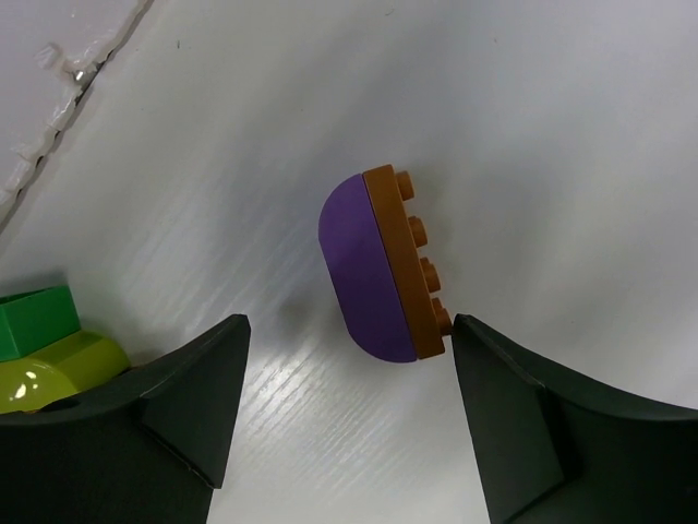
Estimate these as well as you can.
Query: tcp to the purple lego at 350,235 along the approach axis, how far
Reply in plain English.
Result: For the fingertips to be even with the purple lego at 350,235, the arm must advance 0.5 inches.
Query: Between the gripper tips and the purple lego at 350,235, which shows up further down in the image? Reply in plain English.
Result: The gripper tips are further down in the image.
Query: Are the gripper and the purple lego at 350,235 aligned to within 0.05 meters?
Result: Yes.
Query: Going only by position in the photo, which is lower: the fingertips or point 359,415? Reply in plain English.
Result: In the photo, point 359,415 appears lower than the fingertips.
